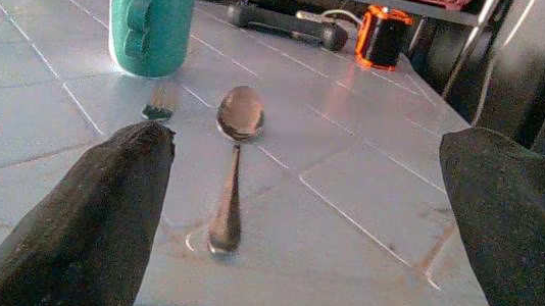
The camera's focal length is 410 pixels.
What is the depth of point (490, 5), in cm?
86.5
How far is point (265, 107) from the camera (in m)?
0.420
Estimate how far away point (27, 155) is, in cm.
26.4
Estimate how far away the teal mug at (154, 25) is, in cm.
38.4
